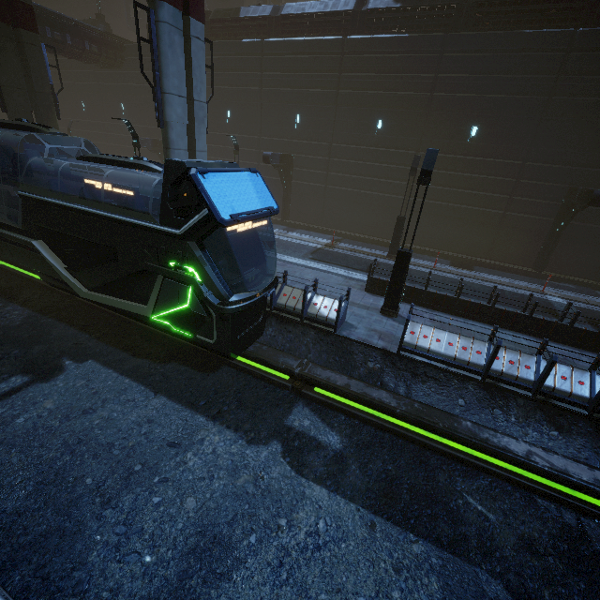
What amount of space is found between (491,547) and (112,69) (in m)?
39.2

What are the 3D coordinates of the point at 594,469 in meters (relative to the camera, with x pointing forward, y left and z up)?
(6.50, -6.39, -3.67)

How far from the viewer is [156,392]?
8.18m

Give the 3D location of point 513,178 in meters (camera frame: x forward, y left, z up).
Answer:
(17.98, -12.79, 7.28)

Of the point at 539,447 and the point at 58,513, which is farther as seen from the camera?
the point at 539,447

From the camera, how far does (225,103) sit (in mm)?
23906

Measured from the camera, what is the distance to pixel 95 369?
871 cm

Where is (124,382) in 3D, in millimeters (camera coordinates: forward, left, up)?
(8367, 4903, -2314)

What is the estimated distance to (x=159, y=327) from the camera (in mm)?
9180

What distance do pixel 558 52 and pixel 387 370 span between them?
1915 centimetres

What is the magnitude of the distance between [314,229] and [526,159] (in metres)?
13.6

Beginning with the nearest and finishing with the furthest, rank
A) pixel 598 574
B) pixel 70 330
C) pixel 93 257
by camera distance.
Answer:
pixel 598 574 < pixel 93 257 < pixel 70 330

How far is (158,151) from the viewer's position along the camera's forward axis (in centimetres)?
2611

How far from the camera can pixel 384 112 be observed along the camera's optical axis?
19.5m

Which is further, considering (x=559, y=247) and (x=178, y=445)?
(x=559, y=247)

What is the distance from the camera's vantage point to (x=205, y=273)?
7.07 metres

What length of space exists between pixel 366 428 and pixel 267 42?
25195 millimetres

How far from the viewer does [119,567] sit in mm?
4809

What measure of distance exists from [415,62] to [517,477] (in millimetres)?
21295

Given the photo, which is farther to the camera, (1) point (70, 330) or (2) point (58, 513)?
(1) point (70, 330)

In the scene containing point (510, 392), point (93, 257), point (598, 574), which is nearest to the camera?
point (598, 574)

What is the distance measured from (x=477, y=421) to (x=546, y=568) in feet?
10.1

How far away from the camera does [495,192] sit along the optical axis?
18.6 metres
